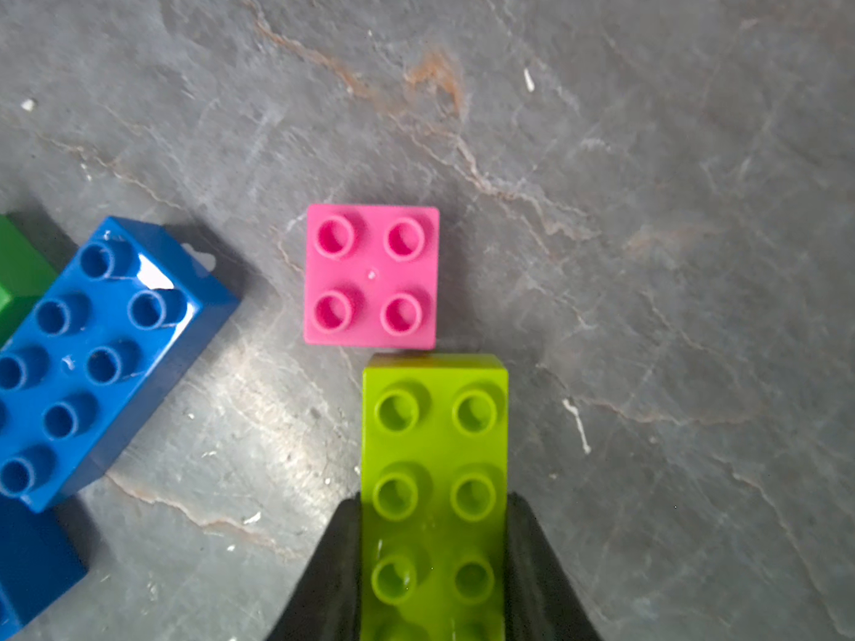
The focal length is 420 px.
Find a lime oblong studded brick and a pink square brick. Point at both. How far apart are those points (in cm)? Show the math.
Lime oblong studded brick: pixel (437, 398), depth ≈ 8.9 cm
Pink square brick: pixel (371, 280), depth ≈ 9.9 cm
Offset in the image plane ≈ 2.8 cm
Depth offset = 9.9 - 8.9 = 1.0 cm
Straight-line distance = sqrt(offset in the image plane^2 + depth offset^2) = sqrt(2.8^2 + 1.0^2) = 3.0 cm
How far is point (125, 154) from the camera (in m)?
0.12
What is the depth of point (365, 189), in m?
0.12
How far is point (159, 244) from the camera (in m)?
0.11
